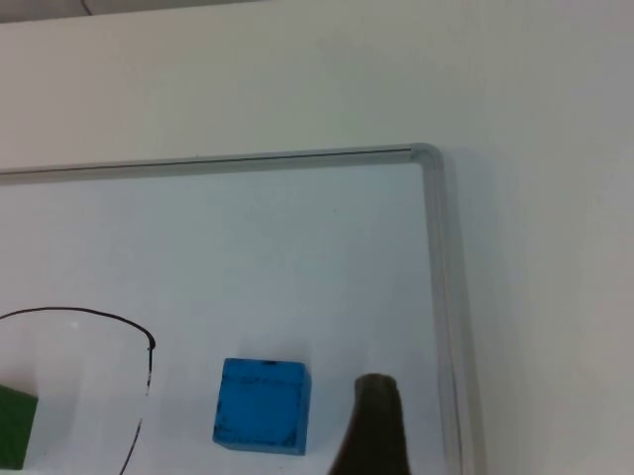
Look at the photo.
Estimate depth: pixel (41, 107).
0.555 metres
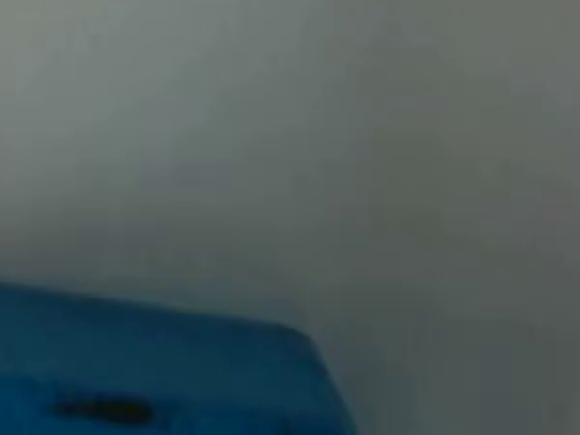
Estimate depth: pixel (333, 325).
0.149 metres
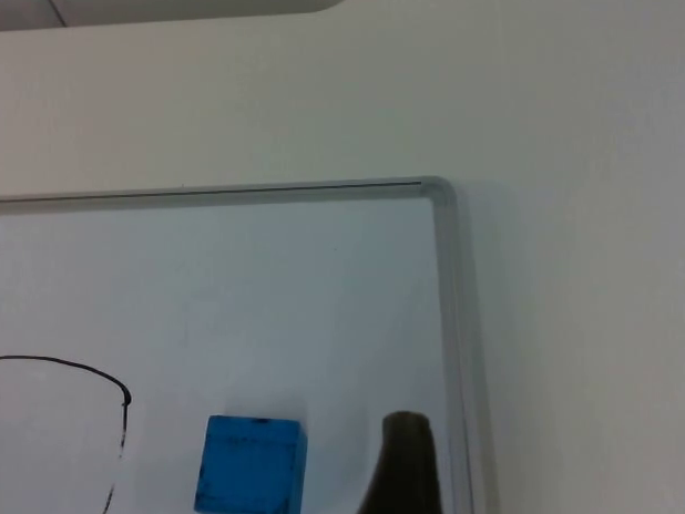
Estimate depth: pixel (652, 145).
0.498 metres
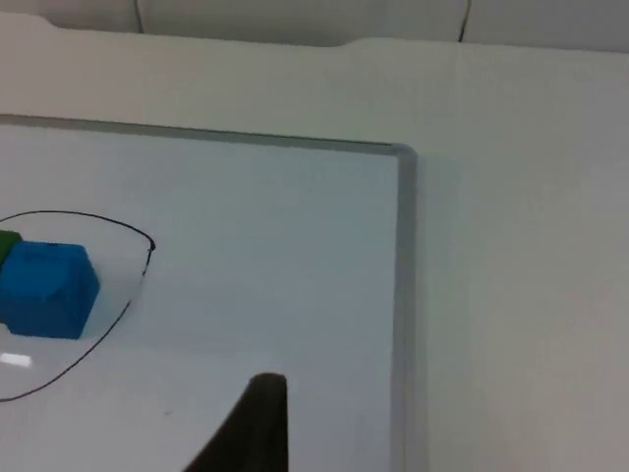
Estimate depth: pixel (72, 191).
0.540 metres
